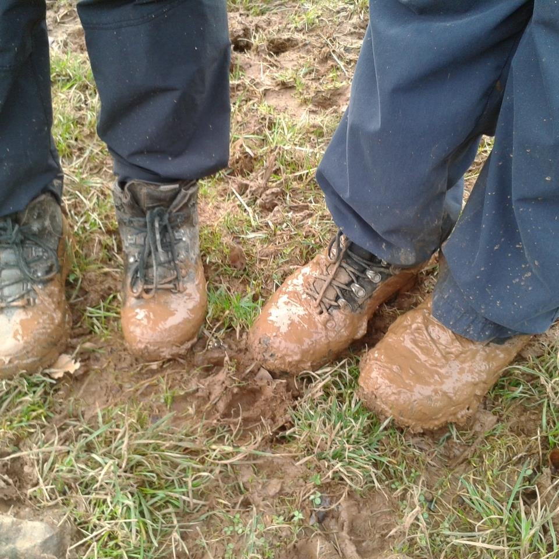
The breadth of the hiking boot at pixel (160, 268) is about 9.5 centimeters.
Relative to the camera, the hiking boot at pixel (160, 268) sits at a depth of 105.3 centimeters.
